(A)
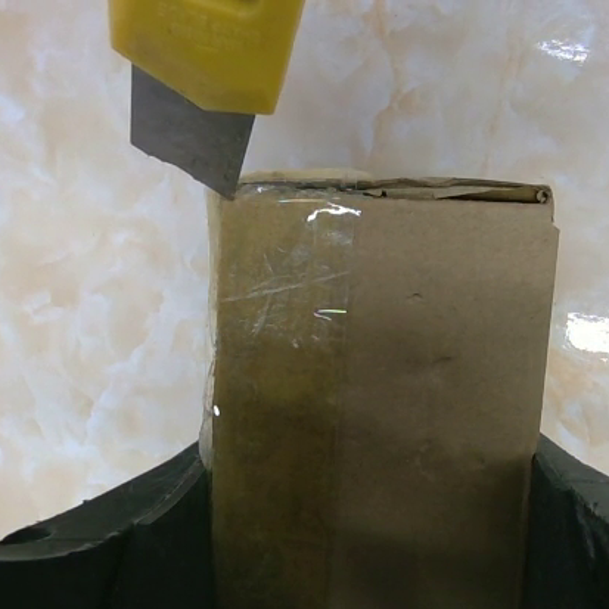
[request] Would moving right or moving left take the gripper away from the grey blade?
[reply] Right.
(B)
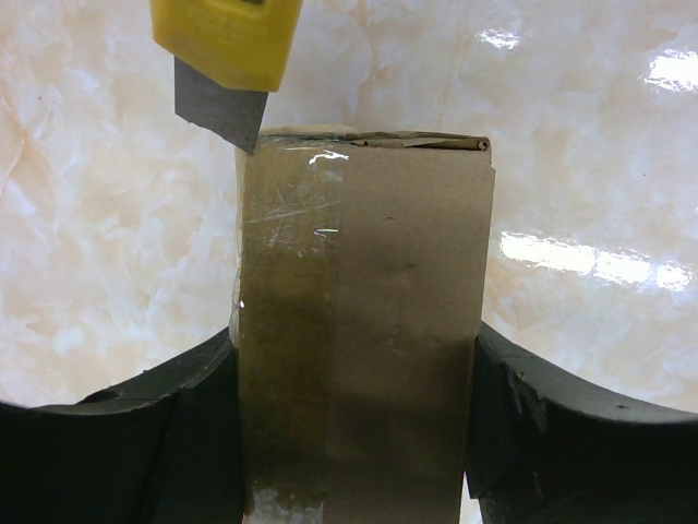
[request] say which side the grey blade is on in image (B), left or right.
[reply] Left.
